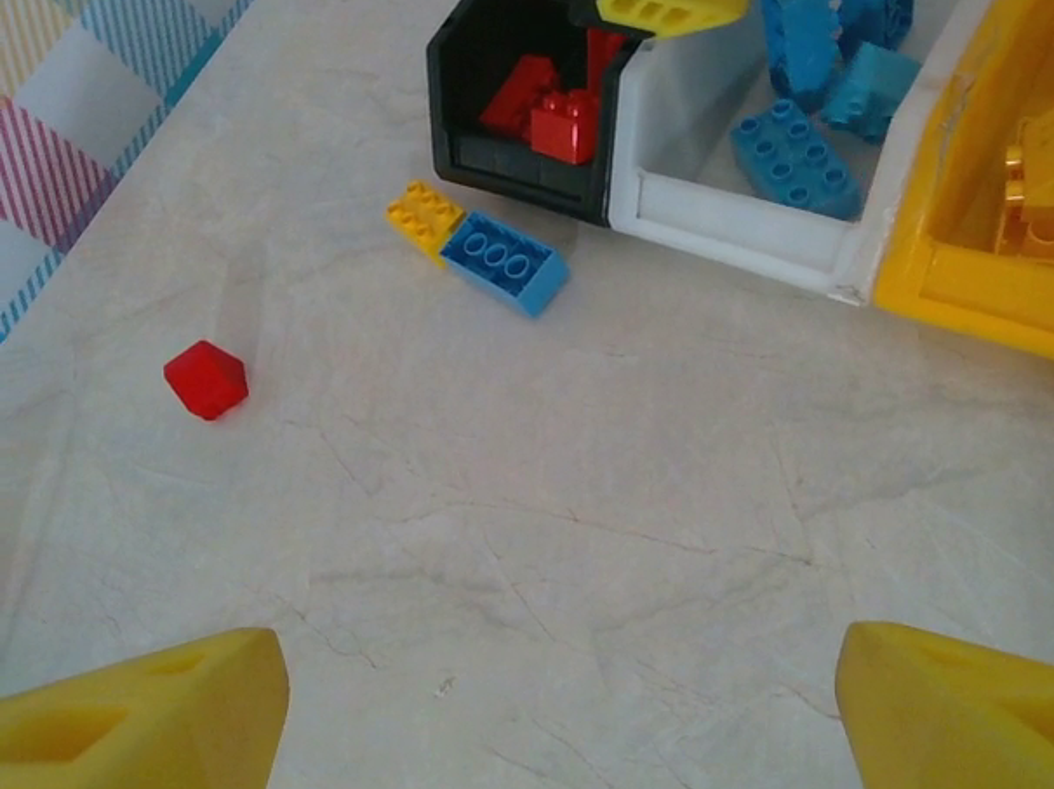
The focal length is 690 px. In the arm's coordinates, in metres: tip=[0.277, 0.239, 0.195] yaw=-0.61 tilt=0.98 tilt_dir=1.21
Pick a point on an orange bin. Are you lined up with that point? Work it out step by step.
Orange bin: at (1002, 298)
Going straight down, the gripper lands at: (739, 716)
Offset right in the image ≈ 0.110 m
Offset up in the image ≈ 0.124 m
Image right, in the arm's axes = (cos(yaw), sin(yaw)) = (cos(-0.61), sin(-0.61)) = (0.820, -0.573)
Image up, in the arm's axes = (-sin(yaw), cos(yaw)) = (0.573, 0.820)
Move = offset right · image right + offset up · image up = 0.110 · (0.820, -0.573) + 0.124 · (0.573, 0.820) = (0.161, 0.039) m
Goal = tip + move = (0.277, 0.239) + (0.161, 0.039) = (0.438, 0.278) m
Length of the move = √(0.161² + 0.039²) = 0.166 m
Lined up (within 0.02 m)? 0.166 ≥ 0.02, so no
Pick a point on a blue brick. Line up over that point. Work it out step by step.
Blue brick: at (505, 265)
Going straight down, the gripper lands at: (739, 716)
Offset right in the image ≈ -0.086 m
Offset up in the image ≈ 0.210 m
Image right, in the arm's axes = (cos(yaw), sin(yaw)) = (cos(-0.61), sin(-0.61)) = (0.820, -0.573)
Image up, in the arm's axes = (-sin(yaw), cos(yaw)) = (0.573, 0.820)
Move = offset right · image right + offset up · image up = -0.086 · (0.820, -0.573) + 0.210 · (0.573, 0.820) = (0.050, 0.221) m
Goal = tip + move = (0.277, 0.239) + (0.050, 0.221) = (0.327, 0.460) m
Length of the move = √(0.050² + 0.221²) = 0.227 m
Lined up before moving (within 0.02 m)? 0.227 ≥ 0.02, so no
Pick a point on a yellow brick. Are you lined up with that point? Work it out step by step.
Yellow brick: at (423, 214)
Going straight down, the gripper lands at: (739, 716)
Offset right in the image ≈ -0.137 m
Offset up in the image ≈ 0.262 m
Image right, in the arm's axes = (cos(yaw), sin(yaw)) = (cos(-0.61), sin(-0.61)) = (0.820, -0.573)
Image up, in the arm's axes = (-sin(yaw), cos(yaw)) = (0.573, 0.820)
Move = offset right · image right + offset up · image up = -0.137 · (0.820, -0.573) + 0.262 · (0.573, 0.820) = (0.038, 0.293) m
Goal = tip + move = (0.277, 0.239) + (0.038, 0.293) = (0.315, 0.532) m
Length of the move = √(0.038² + 0.293²) = 0.295 m
Lined up (within 0.02 m)? 0.295 ≥ 0.02, so no
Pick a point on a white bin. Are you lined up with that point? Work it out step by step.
White bin: at (740, 228)
Going straight down, the gripper lands at: (739, 716)
Offset right in the image ≈ 0.030 m
Offset up in the image ≈ 0.180 m
Image right, in the arm's axes = (cos(yaw), sin(yaw)) = (cos(-0.61), sin(-0.61)) = (0.820, -0.573)
Image up, in the arm's axes = (-sin(yaw), cos(yaw)) = (0.573, 0.820)
Move = offset right · image right + offset up · image up = 0.030 · (0.820, -0.573) + 0.180 · (0.573, 0.820) = (0.128, 0.130) m
Goal = tip + move = (0.277, 0.239) + (0.128, 0.130) = (0.405, 0.369) m
Length of the move = √(0.128² + 0.130²) = 0.182 m
Lined up (within 0.02 m)? 0.182 ≥ 0.02, so no
